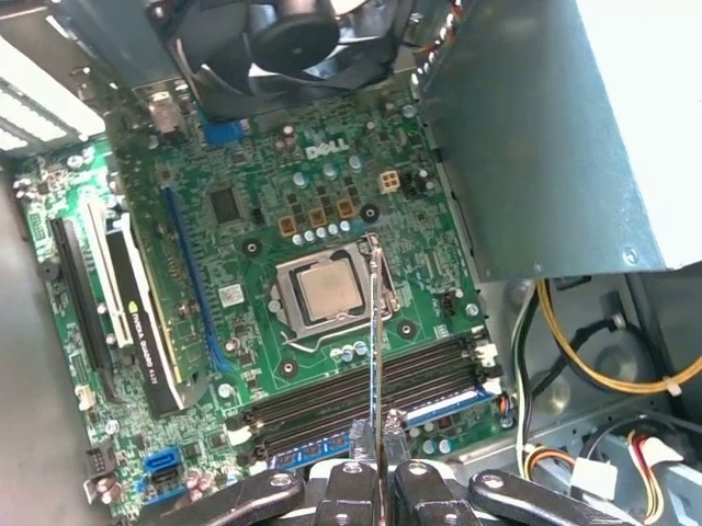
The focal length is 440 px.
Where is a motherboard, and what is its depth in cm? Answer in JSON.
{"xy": [203, 249], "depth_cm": 26.2}
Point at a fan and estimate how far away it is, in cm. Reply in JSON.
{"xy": [252, 57], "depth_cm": 17.3}
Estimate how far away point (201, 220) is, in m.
0.263
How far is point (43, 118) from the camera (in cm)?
22.3
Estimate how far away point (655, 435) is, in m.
0.229
